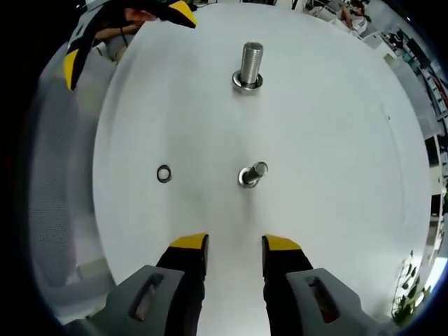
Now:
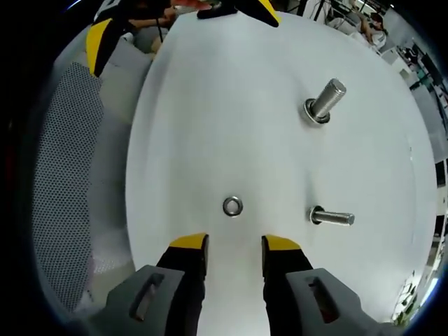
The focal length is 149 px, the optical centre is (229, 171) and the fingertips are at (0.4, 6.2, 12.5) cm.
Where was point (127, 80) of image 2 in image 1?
[97, 86]
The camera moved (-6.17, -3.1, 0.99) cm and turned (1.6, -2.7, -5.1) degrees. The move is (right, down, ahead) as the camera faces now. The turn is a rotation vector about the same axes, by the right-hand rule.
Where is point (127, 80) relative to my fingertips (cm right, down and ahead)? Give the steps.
Same point in image 1: (97, 86)
Lens distortion: too large to triangulate
Depth by eye ~ 16.0 cm
Right of the camera ~ -16.0 cm
Down from the camera ~ -14.3 cm
From the fingertips = (right, down, depth) - fingertips = (-16.0, -14.3, 16.0) - (0.4, 6.2, 12.5) = (-16.4, -20.5, 3.5) cm
If I closed now, would that point be between the fingertips? no
